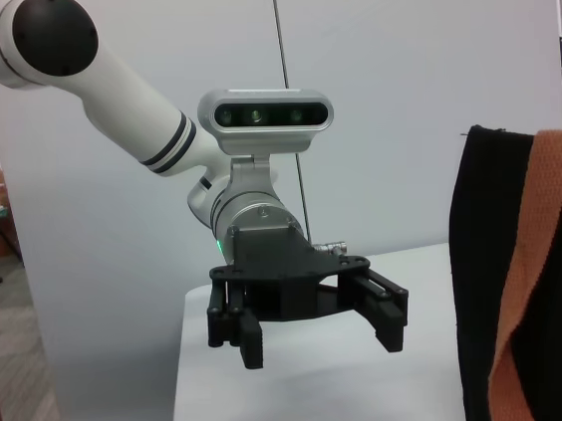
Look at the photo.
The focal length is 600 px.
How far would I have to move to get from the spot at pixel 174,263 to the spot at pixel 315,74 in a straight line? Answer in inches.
13.1 inches

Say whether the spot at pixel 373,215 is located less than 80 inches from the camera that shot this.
yes

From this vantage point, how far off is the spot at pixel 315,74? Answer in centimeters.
84.1 centimeters

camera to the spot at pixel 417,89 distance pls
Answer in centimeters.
86.5 centimeters

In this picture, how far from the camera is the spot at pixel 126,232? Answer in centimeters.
84.3 centimeters

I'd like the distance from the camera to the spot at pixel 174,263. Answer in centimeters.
86.0 centimeters

